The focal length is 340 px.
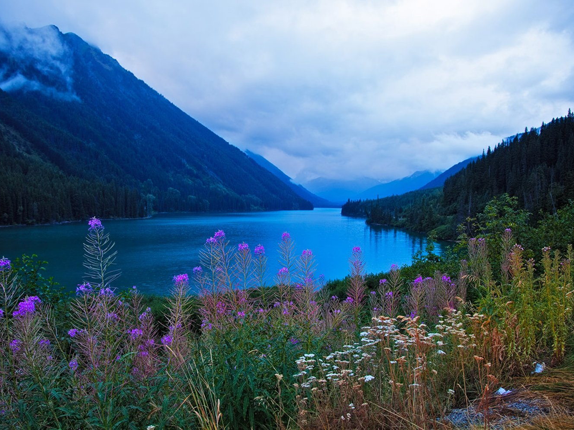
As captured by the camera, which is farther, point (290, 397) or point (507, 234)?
point (507, 234)

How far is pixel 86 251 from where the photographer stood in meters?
2.75

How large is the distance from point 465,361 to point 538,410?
726 millimetres

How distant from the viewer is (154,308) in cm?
1228

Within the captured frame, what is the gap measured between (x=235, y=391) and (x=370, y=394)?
1004 mm

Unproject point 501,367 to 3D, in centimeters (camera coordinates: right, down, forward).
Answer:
(188, 135, 308)

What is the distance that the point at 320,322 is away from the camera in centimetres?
379

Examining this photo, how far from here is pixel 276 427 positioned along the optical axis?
7.75 ft

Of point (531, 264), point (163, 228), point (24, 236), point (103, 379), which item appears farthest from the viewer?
point (163, 228)

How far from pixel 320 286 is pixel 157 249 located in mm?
42337

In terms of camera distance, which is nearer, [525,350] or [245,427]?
[245,427]

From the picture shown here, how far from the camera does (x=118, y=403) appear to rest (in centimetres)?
234

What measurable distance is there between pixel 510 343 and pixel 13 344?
14.2 feet

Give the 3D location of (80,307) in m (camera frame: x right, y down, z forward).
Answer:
(-1.65, 0.74, 2.62)

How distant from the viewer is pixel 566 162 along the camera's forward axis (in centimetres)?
7253

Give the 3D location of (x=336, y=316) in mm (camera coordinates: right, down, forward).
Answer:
(569, 1191, 3977)

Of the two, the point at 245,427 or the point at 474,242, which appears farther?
the point at 474,242

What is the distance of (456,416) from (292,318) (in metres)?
1.58

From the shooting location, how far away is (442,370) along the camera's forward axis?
305 cm

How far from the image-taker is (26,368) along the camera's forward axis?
2.35 meters

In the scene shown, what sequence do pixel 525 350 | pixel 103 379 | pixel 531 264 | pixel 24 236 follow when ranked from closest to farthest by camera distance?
pixel 103 379 → pixel 525 350 → pixel 531 264 → pixel 24 236

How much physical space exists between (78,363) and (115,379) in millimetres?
816

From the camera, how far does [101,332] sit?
260 cm
